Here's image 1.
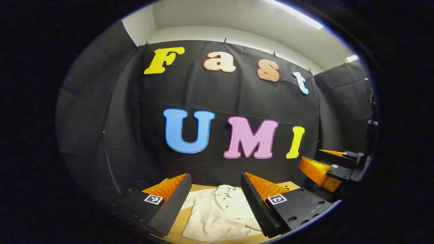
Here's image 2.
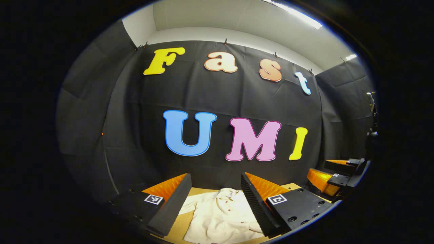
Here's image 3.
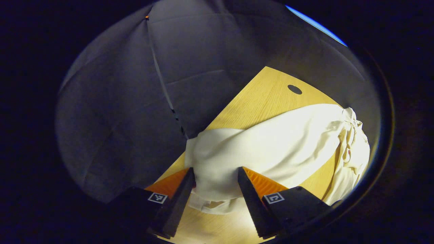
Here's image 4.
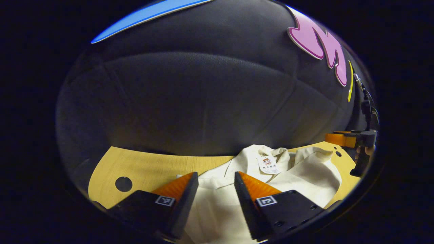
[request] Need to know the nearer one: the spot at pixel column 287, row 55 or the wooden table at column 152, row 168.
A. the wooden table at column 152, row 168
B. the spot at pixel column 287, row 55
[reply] B
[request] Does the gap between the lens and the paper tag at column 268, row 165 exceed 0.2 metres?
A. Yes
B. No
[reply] A
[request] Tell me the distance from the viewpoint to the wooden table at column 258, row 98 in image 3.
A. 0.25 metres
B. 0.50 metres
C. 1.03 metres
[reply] A
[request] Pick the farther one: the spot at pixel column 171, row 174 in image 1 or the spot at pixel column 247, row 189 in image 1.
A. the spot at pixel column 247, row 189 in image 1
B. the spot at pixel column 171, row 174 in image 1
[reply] B
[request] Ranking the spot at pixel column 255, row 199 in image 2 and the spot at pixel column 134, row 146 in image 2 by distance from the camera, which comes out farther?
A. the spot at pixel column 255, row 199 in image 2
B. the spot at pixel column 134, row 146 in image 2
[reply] B
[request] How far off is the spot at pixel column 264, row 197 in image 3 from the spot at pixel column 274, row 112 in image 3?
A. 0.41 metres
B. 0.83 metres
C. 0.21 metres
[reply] C
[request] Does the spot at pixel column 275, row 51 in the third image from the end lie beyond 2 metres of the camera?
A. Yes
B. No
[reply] B
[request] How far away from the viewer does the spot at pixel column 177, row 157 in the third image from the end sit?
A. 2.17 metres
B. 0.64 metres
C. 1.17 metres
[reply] B
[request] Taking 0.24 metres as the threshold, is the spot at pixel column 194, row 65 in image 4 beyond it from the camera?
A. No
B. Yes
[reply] A
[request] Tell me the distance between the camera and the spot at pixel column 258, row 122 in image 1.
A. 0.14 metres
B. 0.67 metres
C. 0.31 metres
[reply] B
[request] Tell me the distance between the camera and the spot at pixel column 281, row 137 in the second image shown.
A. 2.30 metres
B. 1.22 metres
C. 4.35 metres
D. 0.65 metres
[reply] D
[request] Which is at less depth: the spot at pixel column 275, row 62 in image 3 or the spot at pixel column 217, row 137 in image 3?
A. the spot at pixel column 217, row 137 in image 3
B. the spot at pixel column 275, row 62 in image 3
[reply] A
